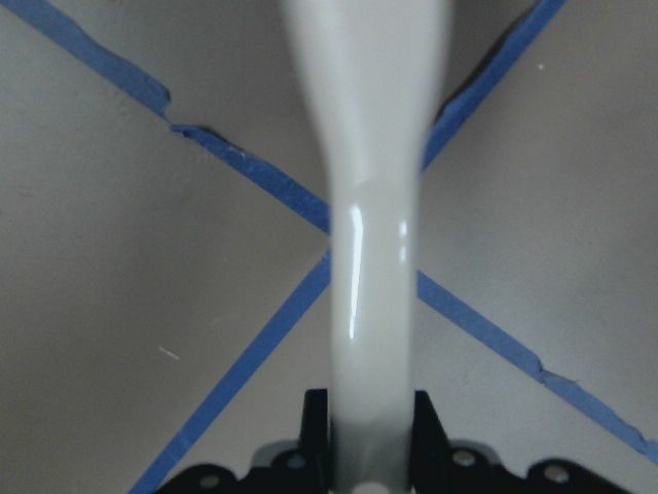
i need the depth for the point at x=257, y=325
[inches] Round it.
8 inches
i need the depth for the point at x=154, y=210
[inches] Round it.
7 inches
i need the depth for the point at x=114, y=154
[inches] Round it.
7 inches
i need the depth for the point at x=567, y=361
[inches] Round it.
9 inches
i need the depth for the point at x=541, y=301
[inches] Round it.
8 inches
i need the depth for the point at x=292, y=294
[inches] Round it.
8 inches
